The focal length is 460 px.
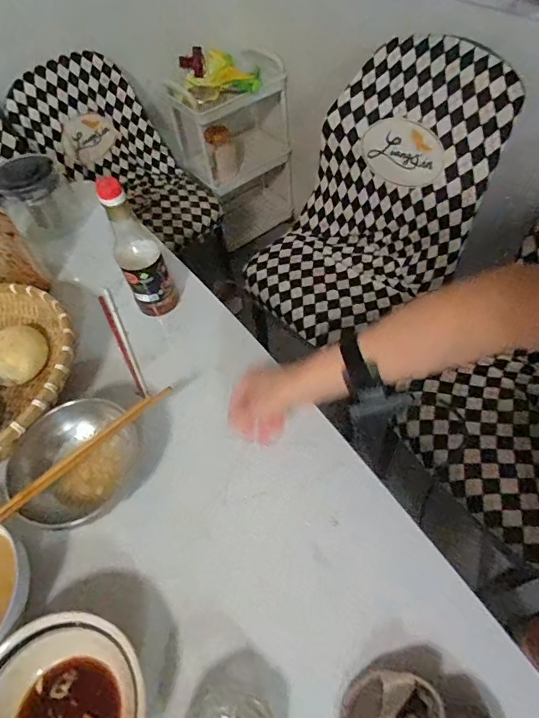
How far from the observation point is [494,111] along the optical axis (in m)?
0.87

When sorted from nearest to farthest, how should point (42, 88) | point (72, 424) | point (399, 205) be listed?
point (72, 424), point (399, 205), point (42, 88)

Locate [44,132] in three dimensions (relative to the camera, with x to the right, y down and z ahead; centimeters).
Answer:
(-62.1, -63.2, 126.5)

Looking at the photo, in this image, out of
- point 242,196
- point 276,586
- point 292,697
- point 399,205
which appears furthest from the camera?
point 242,196

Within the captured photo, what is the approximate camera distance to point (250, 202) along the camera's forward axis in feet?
6.40

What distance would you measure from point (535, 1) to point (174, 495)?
108.1cm

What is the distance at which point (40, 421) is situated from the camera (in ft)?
1.96

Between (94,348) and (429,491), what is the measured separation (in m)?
0.65

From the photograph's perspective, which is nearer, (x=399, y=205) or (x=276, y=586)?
(x=276, y=586)

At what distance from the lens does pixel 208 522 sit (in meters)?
0.59

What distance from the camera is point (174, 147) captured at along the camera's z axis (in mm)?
1589

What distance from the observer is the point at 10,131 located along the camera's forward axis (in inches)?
46.05

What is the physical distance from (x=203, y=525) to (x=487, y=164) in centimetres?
84.7

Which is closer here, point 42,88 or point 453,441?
point 453,441

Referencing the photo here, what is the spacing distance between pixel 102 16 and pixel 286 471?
57.33 inches

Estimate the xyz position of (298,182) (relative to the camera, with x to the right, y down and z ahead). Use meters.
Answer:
(0.115, -0.705, 1.787)

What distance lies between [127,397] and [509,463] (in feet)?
2.26

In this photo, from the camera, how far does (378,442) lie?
931mm

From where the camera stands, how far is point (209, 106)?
143.9cm

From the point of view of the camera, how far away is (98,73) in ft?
4.21

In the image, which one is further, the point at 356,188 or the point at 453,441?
the point at 356,188

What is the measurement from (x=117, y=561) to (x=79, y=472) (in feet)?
0.40

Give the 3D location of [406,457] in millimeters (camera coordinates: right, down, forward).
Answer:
(266, 188, 906)
